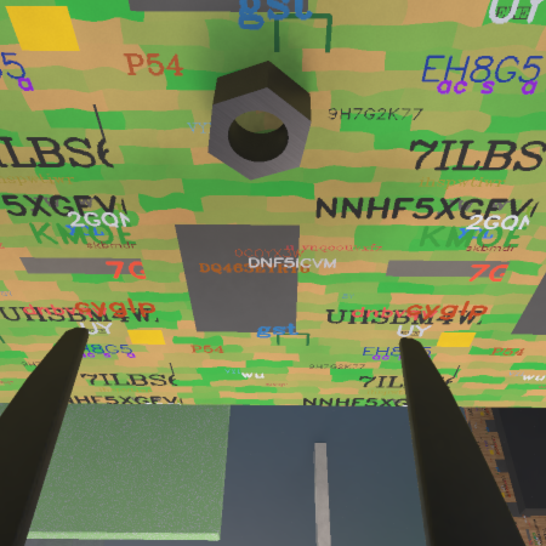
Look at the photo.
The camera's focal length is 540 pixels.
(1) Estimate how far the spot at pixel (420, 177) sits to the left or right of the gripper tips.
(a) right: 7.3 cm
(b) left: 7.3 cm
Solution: (a)
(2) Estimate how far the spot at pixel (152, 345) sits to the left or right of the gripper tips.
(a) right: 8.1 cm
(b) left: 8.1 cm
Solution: (b)
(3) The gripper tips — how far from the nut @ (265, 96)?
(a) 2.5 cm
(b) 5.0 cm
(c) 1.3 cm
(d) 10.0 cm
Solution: (d)
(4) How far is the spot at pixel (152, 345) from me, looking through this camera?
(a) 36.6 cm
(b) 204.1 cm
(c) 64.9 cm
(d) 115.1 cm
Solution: (a)
